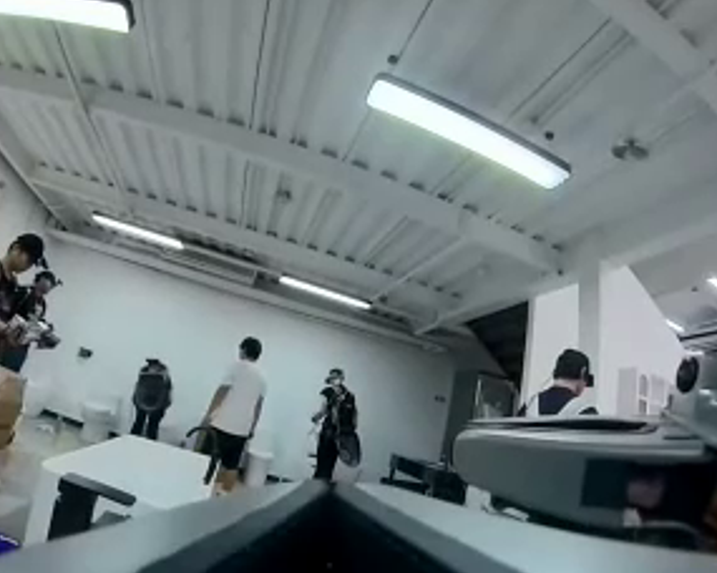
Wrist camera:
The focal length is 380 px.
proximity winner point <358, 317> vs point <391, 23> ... point <391, 23>
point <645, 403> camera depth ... 3.60m
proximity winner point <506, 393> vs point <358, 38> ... point <358, 38>
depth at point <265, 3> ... 1.66m
